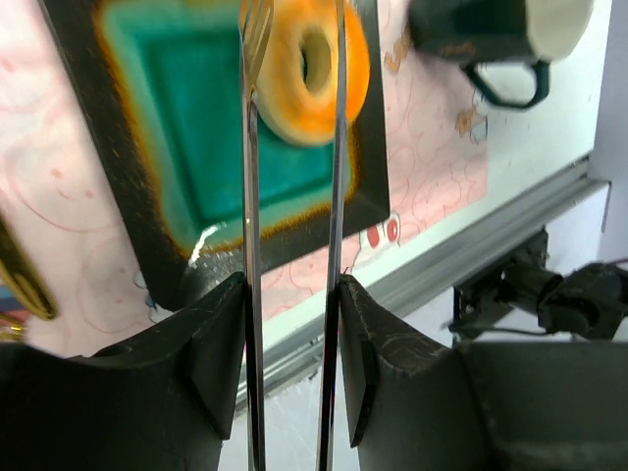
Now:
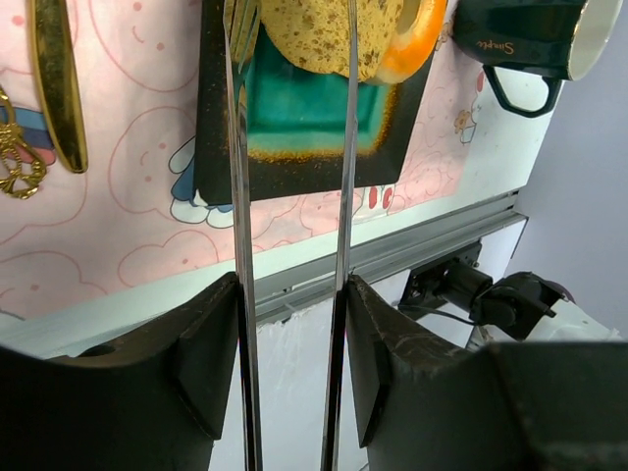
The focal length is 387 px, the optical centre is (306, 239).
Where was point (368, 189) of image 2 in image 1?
[364, 231]
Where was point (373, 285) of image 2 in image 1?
[408, 315]
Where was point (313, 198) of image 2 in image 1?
[300, 260]
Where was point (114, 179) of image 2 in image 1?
[87, 311]
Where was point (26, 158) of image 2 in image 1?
[6, 322]
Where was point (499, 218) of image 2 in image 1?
[567, 194]
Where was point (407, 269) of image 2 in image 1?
[449, 287]
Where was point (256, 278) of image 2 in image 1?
[264, 347]
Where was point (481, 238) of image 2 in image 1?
[545, 226]
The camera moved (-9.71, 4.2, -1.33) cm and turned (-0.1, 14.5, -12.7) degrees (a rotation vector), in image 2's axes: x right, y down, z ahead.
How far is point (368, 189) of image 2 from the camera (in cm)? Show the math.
Match in image 1: (364, 231)
Lens distortion: small
Corrected for the turn = (364, 231) rotated by (0.1, -14.5, 12.7) degrees = (267, 232)
Shift in x = 267 - 368 = -101 px
Pixels from centre = 267 - 306 = -39 px
Depth = (focal length · move right - pixels from centre · move ahead) / shift = (387 · (-9.71) - (-39) · (-1.33)) / (-101) = (-3757.77 - 51.87) / (-101) = -3809.64 / (-101) = 37.7 cm
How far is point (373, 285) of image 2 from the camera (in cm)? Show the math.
Match in image 1: (408, 315)
Lens distortion: small
Corrected for the turn = (408, 315) rotated by (0.1, -14.5, 12.7) degrees = (290, 322)
Shift in x = 290 - 373 = -83 px
Pixels from centre = 290 - 306 = -16 px
Depth = (focal length · move right - pixels from centre · move ahead) / shift = (387 · (-9.71) - (-16) · (-1.33)) / (-83) = (-3757.77 - 21.28) / (-83) = -3779.05 / (-83) = 45.5 cm
